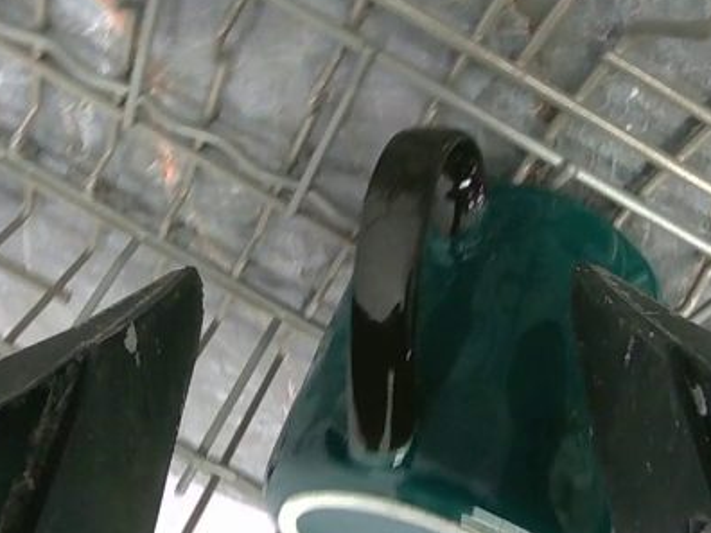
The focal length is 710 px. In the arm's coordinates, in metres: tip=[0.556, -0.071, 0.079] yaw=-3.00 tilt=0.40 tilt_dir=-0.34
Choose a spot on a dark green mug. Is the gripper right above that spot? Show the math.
Dark green mug: pixel (431, 471)
Going straight down, the gripper lands at: (384, 278)
Offset right in the image ≈ 0.021 m
Offset up in the image ≈ -0.016 m
Image right, in the arm's axes = (cos(yaw), sin(yaw)) = (cos(-3.00), sin(-3.00)) = (-0.990, -0.141)
Image up, in the arm's axes = (-sin(yaw), cos(yaw)) = (0.141, -0.990)
Move = offset right · image right + offset up · image up = 0.021 · (-0.990, -0.141) + (-0.016) · (0.141, -0.990) = (-0.023, 0.013) m
Goal = tip + move = (0.556, -0.071) + (-0.023, 0.013) = (0.533, -0.058) m
Length of the move = √((-0.023)² + 0.013²) = 0.026 m
Lined up (within 0.02 m)? 0.026 ≥ 0.02, so no
